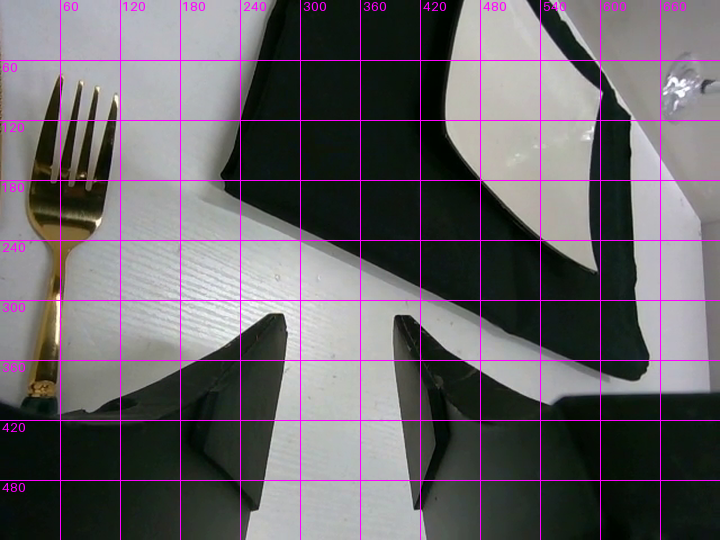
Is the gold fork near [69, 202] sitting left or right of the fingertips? left
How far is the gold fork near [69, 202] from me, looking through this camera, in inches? 6
